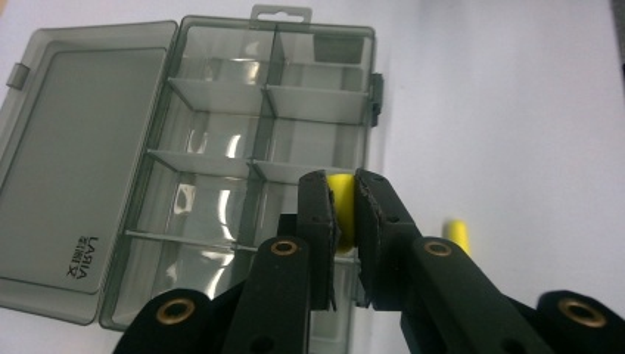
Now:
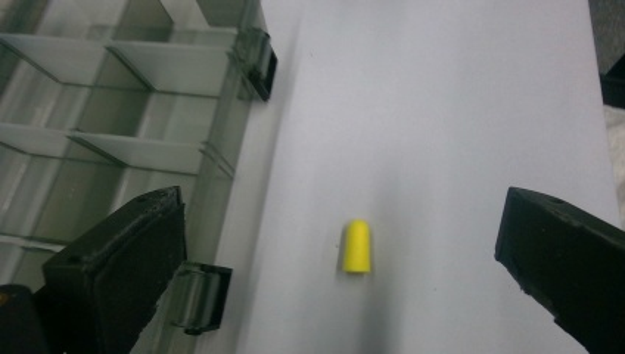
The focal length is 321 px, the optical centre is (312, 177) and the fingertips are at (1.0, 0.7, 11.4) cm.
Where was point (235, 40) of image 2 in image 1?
[367, 85]
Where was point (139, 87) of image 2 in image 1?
[269, 115]
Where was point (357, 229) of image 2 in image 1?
[459, 227]
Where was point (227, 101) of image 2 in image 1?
[366, 133]
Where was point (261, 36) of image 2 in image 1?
[381, 79]
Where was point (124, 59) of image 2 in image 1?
[270, 97]
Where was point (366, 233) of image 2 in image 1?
[465, 229]
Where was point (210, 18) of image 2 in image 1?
[319, 56]
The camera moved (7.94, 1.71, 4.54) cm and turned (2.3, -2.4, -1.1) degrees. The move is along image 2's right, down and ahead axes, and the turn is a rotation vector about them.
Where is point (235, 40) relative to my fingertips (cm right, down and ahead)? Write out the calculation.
Same point in image 1: (367, 85)
Lens distortion: small
Corrected for the turn = (367, 85) rotated by (-2.3, 2.4, 1.1) degrees = (382, 99)
Shift in x = 382 - 235 = 147 px
Pixels from centre = 382 - 312 = 70 px
Depth = (focal length · move right - pixels from centre · move ahead) / shift = (321 · 7.94 - 70 · 4.54) / 147 = (2548.74 - 317.8) / 147 = 2230.94 / 147 = 15.2 cm
Right of the camera = (x - centre x) · depth / focal length = (235 - 312) · 15.2 / 321 = -3.6 cm
Down from the camera = (y - centre y) · depth / focal length = (40 - 177) · 15.2 / 321 = -6.5 cm
Offset = (right, down, depth) - fingertips = (-3.6, -6.5, 15.2) - (1.0, 0.7, 11.4) = (-4.6, -7.2, 3.8) cm
If I closed now, would that point be between the fingertips? no
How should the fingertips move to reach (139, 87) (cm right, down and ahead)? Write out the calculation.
Same point in image 1: (269, 115)
Lens distortion: small
Corrected for the turn = (269, 115) rotated by (-2.3, 2.4, 1.1) degrees = (284, 128)
Shift in x = 284 - 139 = 145 px
Pixels from centre = 284 - 312 = -28 px
Depth = (focal length · move right - pixels from centre · move ahead) / shift = (321 · 7.94 - (-28) · 4.54) / 145 = (2548.74 - (-127.12)) / 145 = 2675.86 / 145 = 18.5 cm
Right of the camera = (x - centre x) · depth / focal length = (139 - 312) · 18.5 / 321 = -10.0 cm
Down from the camera = (y - centre y) · depth / focal length = (87 - 177) · 18.5 / 321 = -5.2 cm
Offset = (right, down, depth) - fingertips = (-10.0, -5.2, 18.5) - (1.0, 0.7, 11.4) = (-11.0, -5.9, 7.1) cm
If I closed now, would that point be between the fingertips? no
